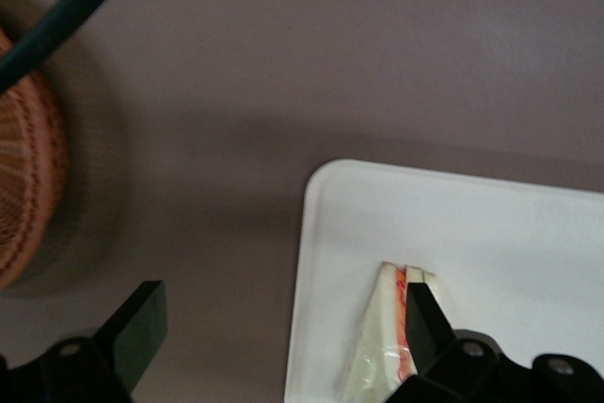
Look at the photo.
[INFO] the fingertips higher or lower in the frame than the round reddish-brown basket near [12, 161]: lower
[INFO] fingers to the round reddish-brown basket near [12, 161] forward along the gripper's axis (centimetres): 20
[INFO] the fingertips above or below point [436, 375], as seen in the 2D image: above
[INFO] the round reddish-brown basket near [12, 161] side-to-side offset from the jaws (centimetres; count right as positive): -26
